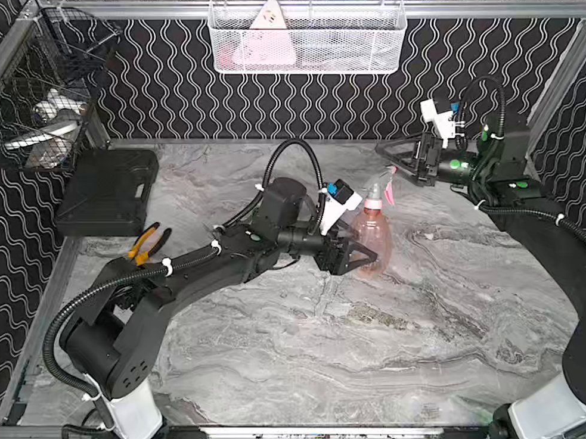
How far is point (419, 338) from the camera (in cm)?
88.9
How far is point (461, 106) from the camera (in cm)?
73.2
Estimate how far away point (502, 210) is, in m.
0.63
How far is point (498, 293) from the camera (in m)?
0.95
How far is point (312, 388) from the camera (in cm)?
83.3
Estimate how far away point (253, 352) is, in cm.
87.3
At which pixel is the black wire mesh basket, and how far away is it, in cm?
(37, 111), 85.9 cm
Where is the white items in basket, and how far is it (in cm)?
(58, 118), 88.5 cm
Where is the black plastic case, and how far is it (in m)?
(108, 190), 1.058 m
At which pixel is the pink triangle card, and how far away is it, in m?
(266, 40), 0.916 m
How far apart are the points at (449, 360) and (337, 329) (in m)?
0.22
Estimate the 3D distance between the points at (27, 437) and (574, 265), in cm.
91.3
